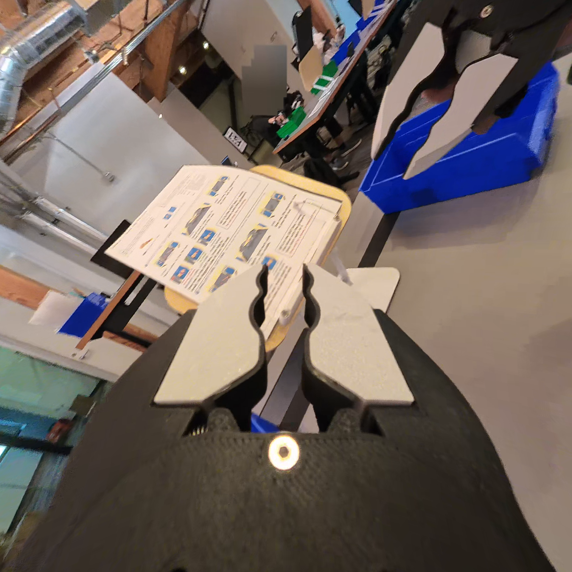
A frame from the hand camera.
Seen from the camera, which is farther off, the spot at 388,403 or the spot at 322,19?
the spot at 322,19

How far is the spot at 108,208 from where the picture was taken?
3.67 meters

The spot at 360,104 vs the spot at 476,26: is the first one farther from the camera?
yep

